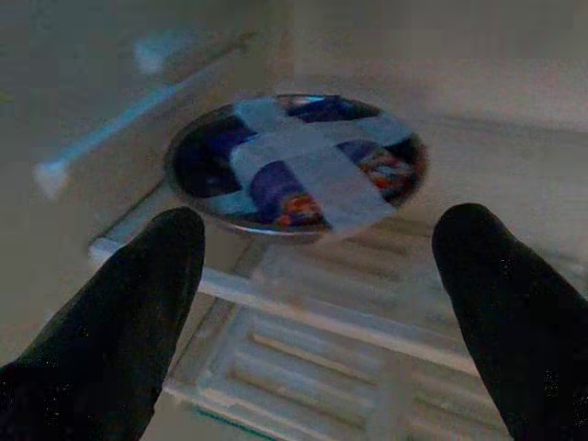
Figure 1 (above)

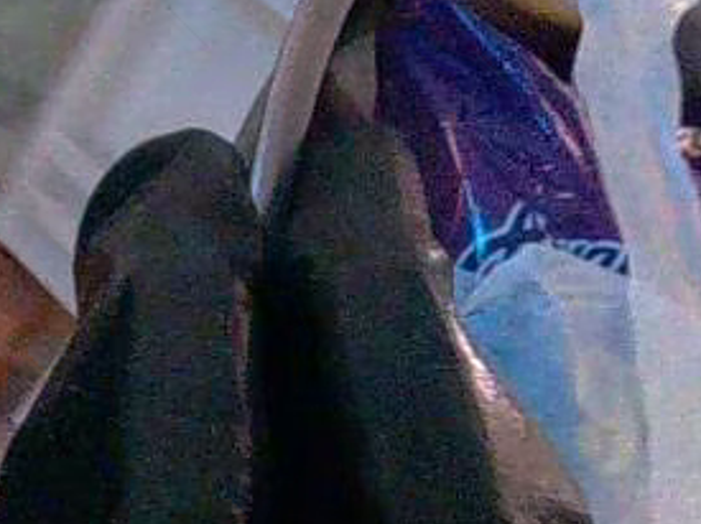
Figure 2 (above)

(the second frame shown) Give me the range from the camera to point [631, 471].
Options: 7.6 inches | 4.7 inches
4.7 inches
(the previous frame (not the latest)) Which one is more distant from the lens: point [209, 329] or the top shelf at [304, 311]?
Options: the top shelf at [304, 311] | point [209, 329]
point [209, 329]
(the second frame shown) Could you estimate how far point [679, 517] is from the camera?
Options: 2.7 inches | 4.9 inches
4.9 inches
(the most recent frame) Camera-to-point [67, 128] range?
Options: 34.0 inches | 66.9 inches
34.0 inches
